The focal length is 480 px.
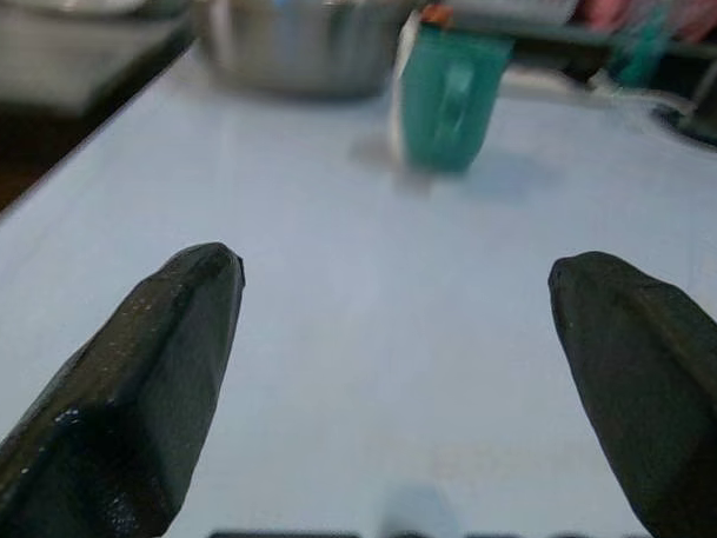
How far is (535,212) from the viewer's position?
36.5 cm

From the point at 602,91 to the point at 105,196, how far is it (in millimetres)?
674

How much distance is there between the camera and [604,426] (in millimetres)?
82

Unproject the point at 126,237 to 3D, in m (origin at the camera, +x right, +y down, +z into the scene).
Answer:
(-0.136, -0.019, 0.279)

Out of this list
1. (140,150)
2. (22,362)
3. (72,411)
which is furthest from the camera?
(140,150)

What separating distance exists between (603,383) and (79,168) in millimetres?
377

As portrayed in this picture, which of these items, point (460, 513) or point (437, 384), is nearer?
point (460, 513)

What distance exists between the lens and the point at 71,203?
30.7 centimetres

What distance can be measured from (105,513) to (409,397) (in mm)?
150

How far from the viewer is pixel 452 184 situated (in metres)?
0.391

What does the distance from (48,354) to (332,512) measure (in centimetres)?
13.3

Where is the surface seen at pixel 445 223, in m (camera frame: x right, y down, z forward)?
(0.061, -0.032, 0.334)

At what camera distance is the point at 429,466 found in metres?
0.173

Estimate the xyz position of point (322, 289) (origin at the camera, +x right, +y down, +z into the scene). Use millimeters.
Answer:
(-19, 10, 254)

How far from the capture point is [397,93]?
367 millimetres

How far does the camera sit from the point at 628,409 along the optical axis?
0.246 feet

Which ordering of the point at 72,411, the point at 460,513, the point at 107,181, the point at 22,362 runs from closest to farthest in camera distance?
the point at 72,411 → the point at 460,513 → the point at 22,362 → the point at 107,181

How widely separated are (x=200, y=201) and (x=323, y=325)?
151mm

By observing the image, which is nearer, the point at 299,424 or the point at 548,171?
the point at 299,424

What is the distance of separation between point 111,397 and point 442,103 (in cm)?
31.6

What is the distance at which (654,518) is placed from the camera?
70mm

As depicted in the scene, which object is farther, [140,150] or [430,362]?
[140,150]

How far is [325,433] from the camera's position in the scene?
17.9 cm
